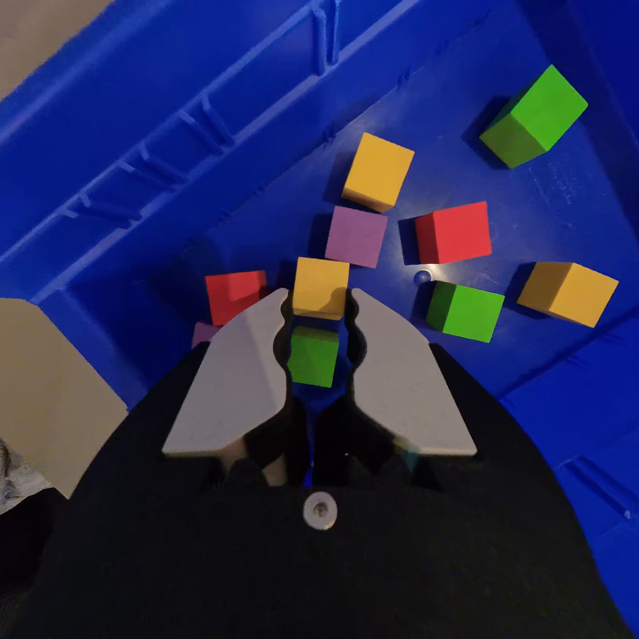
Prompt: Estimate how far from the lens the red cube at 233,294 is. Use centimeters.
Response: I'd estimate 14 cm.

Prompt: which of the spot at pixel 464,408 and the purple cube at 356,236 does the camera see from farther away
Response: The purple cube at 356,236, it's more distant.

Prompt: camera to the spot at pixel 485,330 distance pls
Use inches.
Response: Maybe 6 in.

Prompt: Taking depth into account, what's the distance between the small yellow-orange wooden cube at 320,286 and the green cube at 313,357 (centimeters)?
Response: Around 4 cm.

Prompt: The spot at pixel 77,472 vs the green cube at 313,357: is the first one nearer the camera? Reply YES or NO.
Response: NO

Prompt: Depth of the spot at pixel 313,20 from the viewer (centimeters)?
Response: That's 8 cm.

